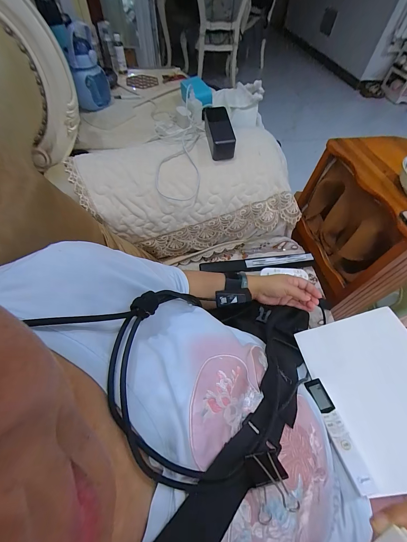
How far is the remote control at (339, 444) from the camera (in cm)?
36.0
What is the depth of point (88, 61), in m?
0.727
